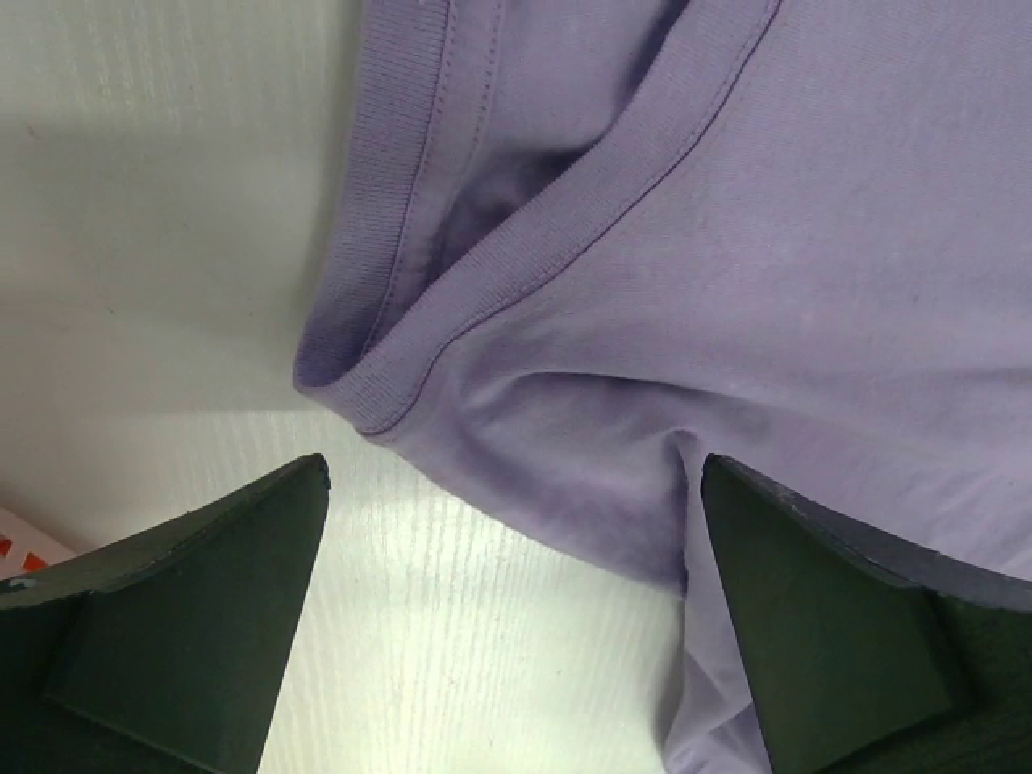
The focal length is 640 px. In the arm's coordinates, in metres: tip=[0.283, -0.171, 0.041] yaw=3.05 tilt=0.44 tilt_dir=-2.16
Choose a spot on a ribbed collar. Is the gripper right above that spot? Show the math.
Ribbed collar: pixel (484, 307)
Spot straight below the gripper: (486, 415)
Gap right in the image ≈ -0.001 m
Gap up in the image ≈ 0.032 m
Image right, in the arm's axes = (cos(yaw), sin(yaw)) = (cos(3.05), sin(3.05)) = (-0.996, 0.091)
Image up, in the arm's axes = (-sin(yaw), cos(yaw)) = (-0.091, -0.996)
Move = gap right × image right + gap up × image up = -0.001 × (-0.996, 0.091) + 0.032 × (-0.091, -0.996) = (-0.002, -0.032) m
New position = tip + move = (0.283, -0.171) + (-0.002, -0.032) = (0.281, -0.203) m
Distance to move = √((-0.002)² + (-0.032)²) = 0.032 m
Lined up (within 0.02 m)? 0.032 ≥ 0.02, so no
